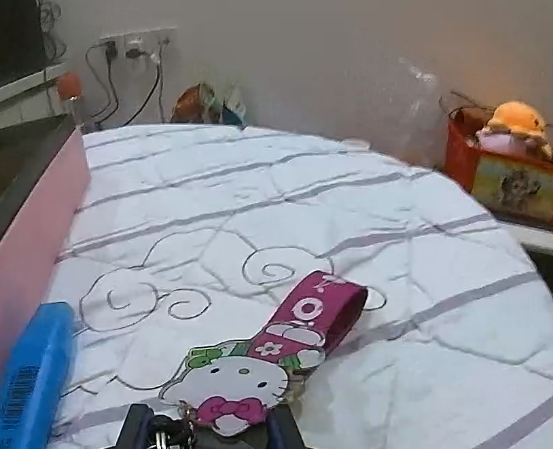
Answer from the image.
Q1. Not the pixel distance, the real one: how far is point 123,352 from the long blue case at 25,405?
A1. I get 0.048 m.

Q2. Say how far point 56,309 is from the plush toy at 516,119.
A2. About 1.067 m.

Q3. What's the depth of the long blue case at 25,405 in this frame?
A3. Looks like 0.117 m.

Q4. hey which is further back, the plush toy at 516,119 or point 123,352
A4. Probably the plush toy at 516,119.

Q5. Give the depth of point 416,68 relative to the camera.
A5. It's about 1.032 m away.

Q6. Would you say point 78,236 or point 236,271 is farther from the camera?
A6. I'd go with point 78,236.

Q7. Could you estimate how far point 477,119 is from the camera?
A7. The camera is 1.016 m from point 477,119.

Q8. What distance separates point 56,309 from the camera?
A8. The depth is 0.161 m.

